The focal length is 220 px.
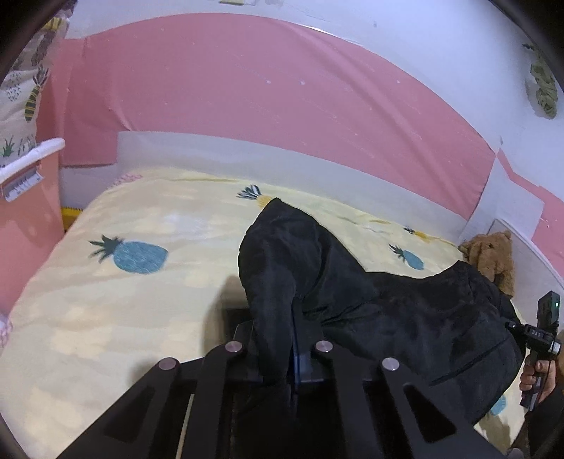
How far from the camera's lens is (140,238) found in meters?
0.368

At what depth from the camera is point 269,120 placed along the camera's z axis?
1.982ft

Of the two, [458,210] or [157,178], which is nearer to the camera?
[157,178]

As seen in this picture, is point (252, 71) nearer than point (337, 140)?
Yes

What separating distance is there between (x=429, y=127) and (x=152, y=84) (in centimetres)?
102.9

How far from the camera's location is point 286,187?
739 millimetres

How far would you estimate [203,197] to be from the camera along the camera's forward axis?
0.560m

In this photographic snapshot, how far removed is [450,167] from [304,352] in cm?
108.6

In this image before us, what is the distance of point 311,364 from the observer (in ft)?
0.240

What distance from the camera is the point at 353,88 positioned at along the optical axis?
54.7 cm

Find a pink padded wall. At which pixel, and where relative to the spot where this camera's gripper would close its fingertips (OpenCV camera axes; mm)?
(282,105), offset (10, -477, 449)

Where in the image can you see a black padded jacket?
(387, 311)

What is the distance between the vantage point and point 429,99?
0.547 metres

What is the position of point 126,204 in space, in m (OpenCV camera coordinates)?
(-0.370, -0.103, 0.426)

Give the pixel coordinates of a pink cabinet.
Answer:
(28, 219)

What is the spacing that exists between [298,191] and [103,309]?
2.201 ft

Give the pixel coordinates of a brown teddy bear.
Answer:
(494, 257)

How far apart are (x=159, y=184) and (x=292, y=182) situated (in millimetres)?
435

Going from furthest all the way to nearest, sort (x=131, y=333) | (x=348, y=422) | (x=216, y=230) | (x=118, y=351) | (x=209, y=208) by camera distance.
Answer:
(x=209, y=208) > (x=216, y=230) > (x=131, y=333) > (x=118, y=351) > (x=348, y=422)

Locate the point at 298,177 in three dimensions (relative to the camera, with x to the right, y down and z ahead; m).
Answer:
(0.068, -0.241, 0.722)

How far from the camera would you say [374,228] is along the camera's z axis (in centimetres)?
77.1
